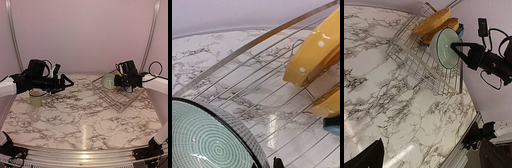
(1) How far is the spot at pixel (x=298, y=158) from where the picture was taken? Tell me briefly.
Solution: Somewhere near 0.238 metres.
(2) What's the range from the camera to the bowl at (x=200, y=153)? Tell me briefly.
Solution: About 0.125 metres from the camera.
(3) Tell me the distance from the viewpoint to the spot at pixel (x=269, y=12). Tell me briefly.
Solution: Approximately 0.369 metres.
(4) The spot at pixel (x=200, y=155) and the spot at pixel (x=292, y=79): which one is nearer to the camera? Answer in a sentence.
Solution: The spot at pixel (x=200, y=155) is nearer.
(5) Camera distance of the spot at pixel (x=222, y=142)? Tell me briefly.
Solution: 0.117 metres or so.
